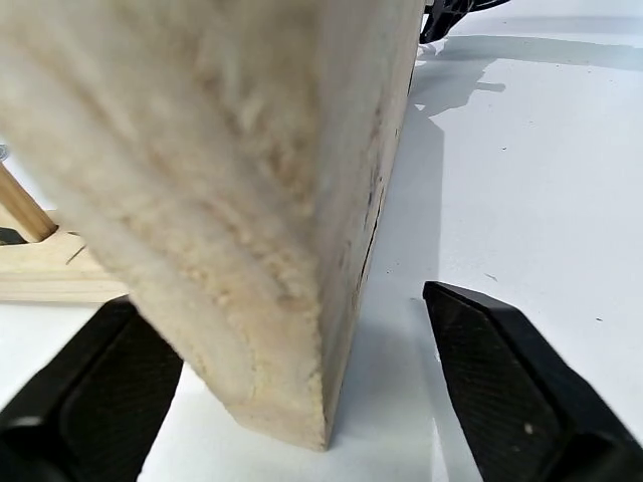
In this photo, of point (66, 258) and point (525, 129), the more distant one is point (525, 129).
Point (620, 284) is at a depth of 11.2 cm.
From the viewpoint of this photo, point (361, 445) is 8.6 cm away.
In camera coordinates, point (250, 415) has a depth of 8.3 cm.
The photo places point (148, 366) at a depth of 6.8 cm.
distance from point (525, 129) to point (620, 284) is roughly 12.3 cm
